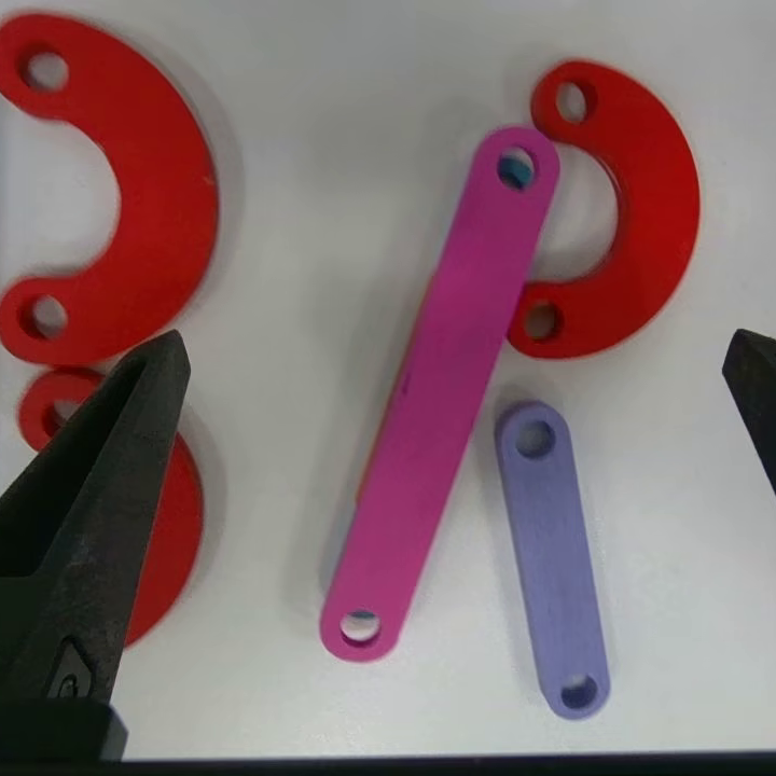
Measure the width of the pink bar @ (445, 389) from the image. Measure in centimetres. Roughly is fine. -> 2 cm
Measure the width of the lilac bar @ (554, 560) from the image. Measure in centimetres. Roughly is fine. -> 2 cm
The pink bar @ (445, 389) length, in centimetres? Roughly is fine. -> 13 cm
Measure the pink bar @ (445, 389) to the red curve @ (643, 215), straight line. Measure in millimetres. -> 62 mm
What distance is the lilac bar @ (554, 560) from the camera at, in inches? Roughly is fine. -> 7 in
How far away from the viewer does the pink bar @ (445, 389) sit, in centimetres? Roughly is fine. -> 16 cm
